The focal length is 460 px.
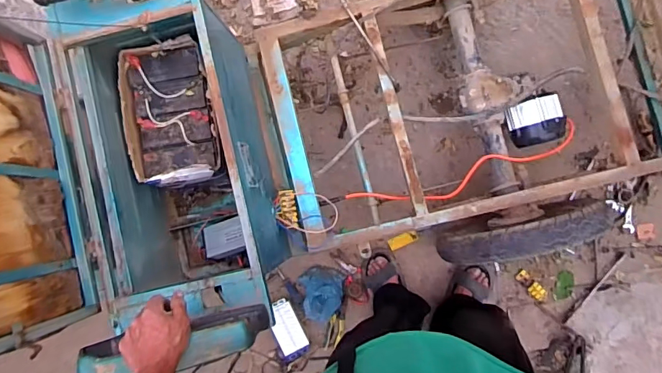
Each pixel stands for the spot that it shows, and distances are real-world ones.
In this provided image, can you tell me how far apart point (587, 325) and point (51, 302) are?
4.638 ft

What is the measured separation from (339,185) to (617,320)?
937 millimetres

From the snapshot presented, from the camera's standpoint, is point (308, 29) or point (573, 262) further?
point (573, 262)

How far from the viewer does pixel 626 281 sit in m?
1.394

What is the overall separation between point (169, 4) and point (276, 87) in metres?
0.327

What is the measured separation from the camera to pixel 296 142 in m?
1.172

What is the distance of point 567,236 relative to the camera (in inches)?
39.62

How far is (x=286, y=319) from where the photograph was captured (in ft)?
4.700

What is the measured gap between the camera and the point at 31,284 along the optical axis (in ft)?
2.593

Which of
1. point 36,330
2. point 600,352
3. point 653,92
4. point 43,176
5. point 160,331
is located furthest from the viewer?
point 600,352

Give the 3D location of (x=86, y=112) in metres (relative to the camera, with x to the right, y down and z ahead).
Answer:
(-0.525, -0.158, 0.976)

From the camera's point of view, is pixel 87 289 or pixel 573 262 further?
pixel 573 262

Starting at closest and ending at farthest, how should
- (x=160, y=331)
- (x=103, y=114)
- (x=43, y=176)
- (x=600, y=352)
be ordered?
(x=160, y=331)
(x=43, y=176)
(x=103, y=114)
(x=600, y=352)

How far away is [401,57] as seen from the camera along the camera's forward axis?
147.2 centimetres

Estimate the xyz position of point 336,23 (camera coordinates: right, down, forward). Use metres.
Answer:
(0.015, -0.424, 1.189)

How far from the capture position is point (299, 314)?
151.6 cm

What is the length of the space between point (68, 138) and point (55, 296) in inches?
12.78

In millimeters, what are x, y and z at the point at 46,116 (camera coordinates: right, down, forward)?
(-583, -143, 933)

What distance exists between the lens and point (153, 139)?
108.7 cm

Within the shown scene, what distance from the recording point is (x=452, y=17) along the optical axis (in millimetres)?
1223

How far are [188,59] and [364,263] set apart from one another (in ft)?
2.631

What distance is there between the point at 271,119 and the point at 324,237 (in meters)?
0.366

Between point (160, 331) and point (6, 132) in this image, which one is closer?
point (160, 331)
